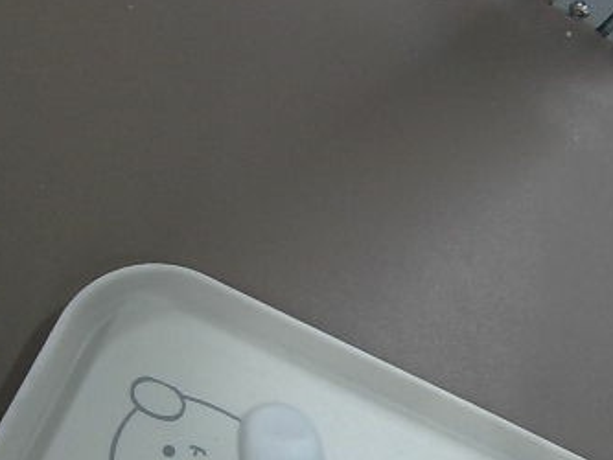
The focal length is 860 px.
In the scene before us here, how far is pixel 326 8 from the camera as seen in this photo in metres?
0.385

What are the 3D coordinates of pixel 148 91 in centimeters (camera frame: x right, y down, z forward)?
(-6.0, -5.3, 33.2)

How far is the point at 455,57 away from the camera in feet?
1.307

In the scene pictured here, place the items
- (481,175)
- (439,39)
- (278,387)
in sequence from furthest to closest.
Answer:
1. (439,39)
2. (481,175)
3. (278,387)

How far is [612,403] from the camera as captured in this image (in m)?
0.339

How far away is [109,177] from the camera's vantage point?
309 millimetres

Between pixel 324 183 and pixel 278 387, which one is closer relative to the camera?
pixel 278 387

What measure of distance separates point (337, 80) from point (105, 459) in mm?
187

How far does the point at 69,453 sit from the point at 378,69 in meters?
0.210

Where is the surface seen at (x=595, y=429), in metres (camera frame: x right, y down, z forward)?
(0.114, 0.079, 0.330)

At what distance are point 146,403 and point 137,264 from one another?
50 millimetres

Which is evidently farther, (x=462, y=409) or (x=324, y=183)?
(x=324, y=183)

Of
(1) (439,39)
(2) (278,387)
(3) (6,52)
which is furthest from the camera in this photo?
(1) (439,39)

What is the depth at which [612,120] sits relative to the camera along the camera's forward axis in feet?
1.365

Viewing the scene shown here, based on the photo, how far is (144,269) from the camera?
28.5cm

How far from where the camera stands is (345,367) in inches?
11.78

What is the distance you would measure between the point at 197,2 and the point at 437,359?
175mm

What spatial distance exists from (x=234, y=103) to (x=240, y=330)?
0.097 m

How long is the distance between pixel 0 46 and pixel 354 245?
0.148 meters

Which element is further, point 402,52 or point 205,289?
point 402,52

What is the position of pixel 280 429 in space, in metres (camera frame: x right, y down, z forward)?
(-0.008, 0.066, 0.278)

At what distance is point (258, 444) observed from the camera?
0.895ft

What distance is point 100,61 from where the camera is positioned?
331 mm
